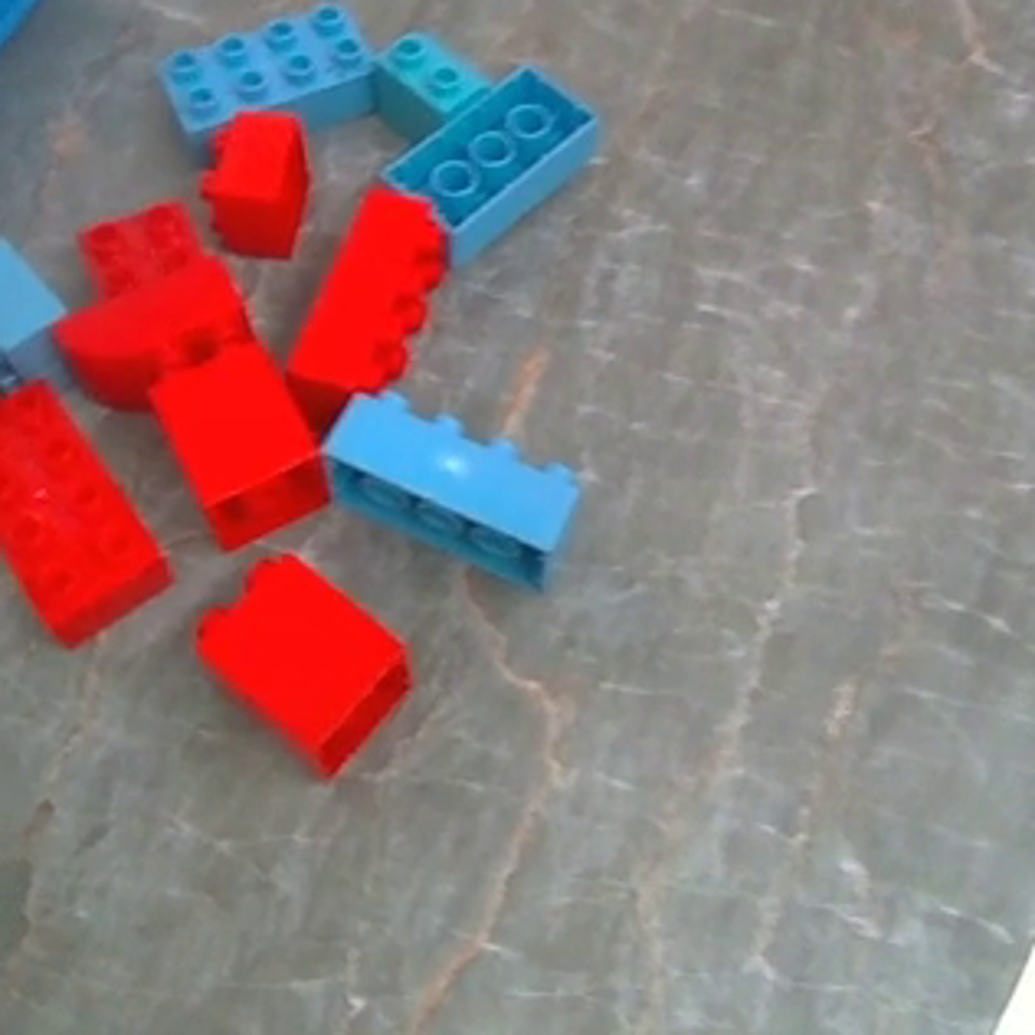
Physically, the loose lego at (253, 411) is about 4.8 cm in length.
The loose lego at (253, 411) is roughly 3.2 cm across.
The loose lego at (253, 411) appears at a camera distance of 32.9 cm.
